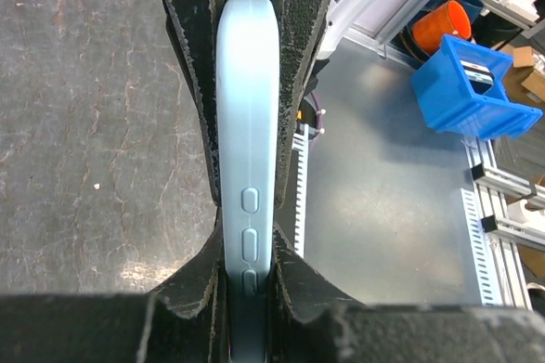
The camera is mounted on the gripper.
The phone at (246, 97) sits 0.09 m from the gripper's fingertips.
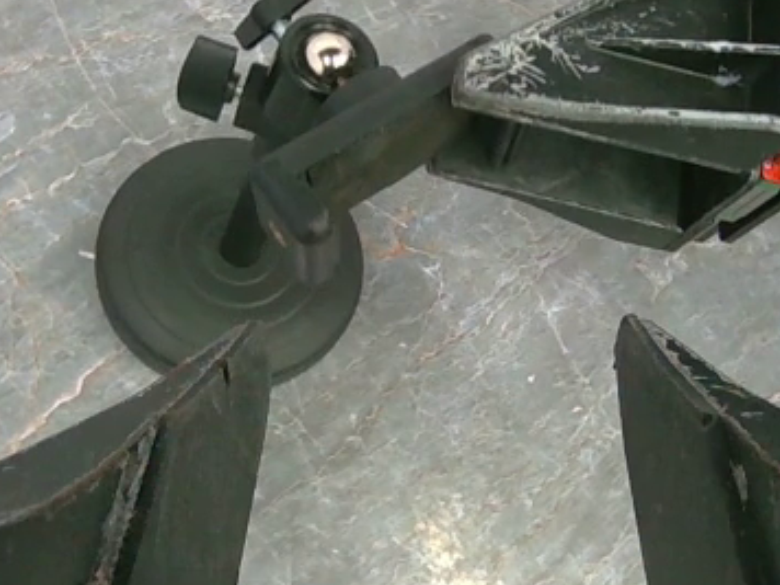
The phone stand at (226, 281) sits 0.23 m from the gripper's fingertips.
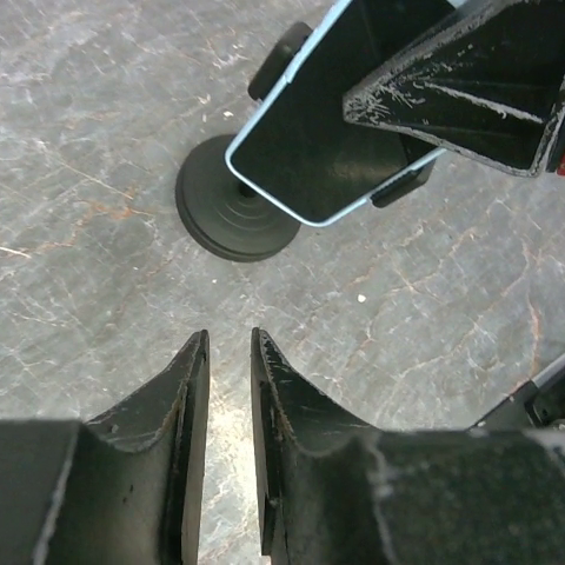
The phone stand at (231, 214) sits 0.23 m from the gripper's fingertips.
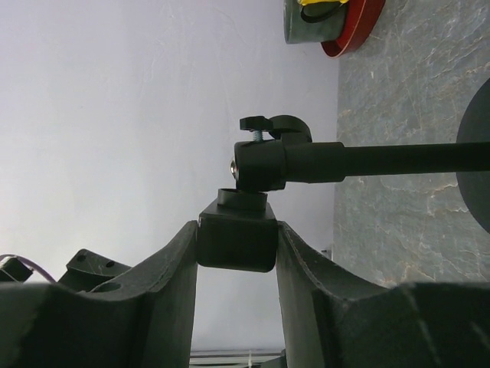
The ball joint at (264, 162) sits 0.03 m from the gripper's fingertips.
